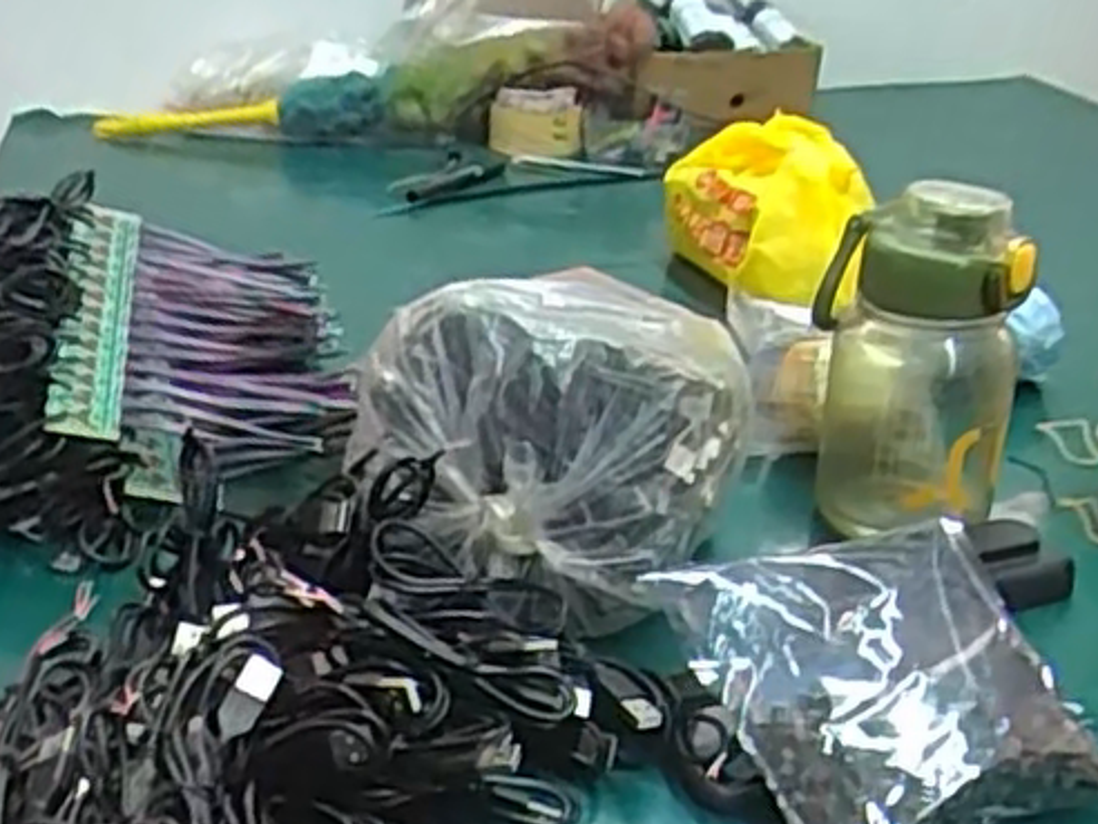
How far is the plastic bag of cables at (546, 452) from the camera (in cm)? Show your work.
Opposite edges: (380, 330), (710, 530)
Real size ≈ 17.1 cm
Size in the image = √((710 − 380)² + (530 − 330)²) = 386 px
Focal length ≈ 1310 px
Depth = focal length × real size / size in the image = 1310 × 17.1 / 386 = 58.0 cm
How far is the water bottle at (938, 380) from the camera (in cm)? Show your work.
Opposite edges: (945, 180), (878, 533)
Real size ≈ 17.6 cm
Size in the image = √((945 − 878)² + (533 − 180)²) = 359 px
Depth = focal length × real size / size in the image = 1310 × 17.6 / 359 = 64.2 cm
